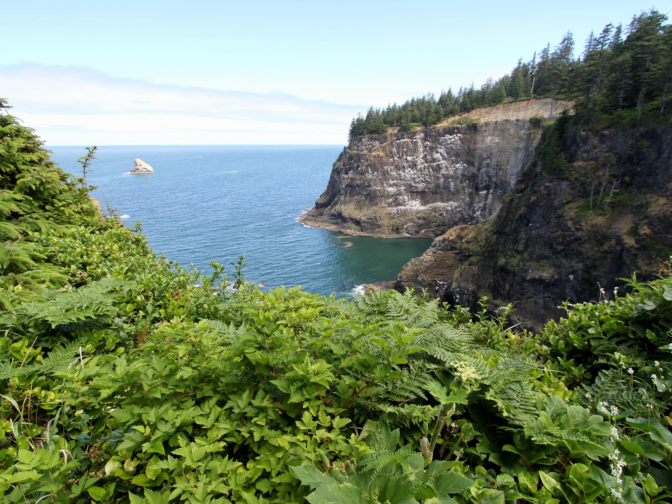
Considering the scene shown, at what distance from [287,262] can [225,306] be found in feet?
189

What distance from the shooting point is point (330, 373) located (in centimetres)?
287

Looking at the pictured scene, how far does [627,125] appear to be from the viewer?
39.9 m

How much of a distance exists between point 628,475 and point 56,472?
14.1 feet

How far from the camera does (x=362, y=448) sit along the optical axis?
2503mm

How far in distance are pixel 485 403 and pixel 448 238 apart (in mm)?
53247

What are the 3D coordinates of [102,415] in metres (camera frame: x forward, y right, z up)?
(2.99, -2.09, -1.47)

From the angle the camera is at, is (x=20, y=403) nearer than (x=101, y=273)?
Yes

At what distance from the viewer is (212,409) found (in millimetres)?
2854

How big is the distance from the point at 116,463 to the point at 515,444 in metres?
3.19

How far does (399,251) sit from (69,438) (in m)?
70.0

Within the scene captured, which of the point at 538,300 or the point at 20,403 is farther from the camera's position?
the point at 538,300

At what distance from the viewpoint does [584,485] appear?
2571 millimetres

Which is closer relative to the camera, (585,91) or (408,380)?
(408,380)

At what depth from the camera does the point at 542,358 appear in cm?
530

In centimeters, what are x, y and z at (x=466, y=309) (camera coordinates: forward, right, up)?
(738, 278, -123)

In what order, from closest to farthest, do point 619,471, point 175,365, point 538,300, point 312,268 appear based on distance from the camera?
point 619,471 → point 175,365 → point 538,300 → point 312,268

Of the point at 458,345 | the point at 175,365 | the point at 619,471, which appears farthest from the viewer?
the point at 458,345

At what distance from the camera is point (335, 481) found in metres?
2.16

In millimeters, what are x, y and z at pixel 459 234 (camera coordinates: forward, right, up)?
(54303, 19325, 2770)

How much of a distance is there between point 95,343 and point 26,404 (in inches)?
41.8

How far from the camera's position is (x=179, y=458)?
2.61 meters

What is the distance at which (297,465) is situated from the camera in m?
2.46
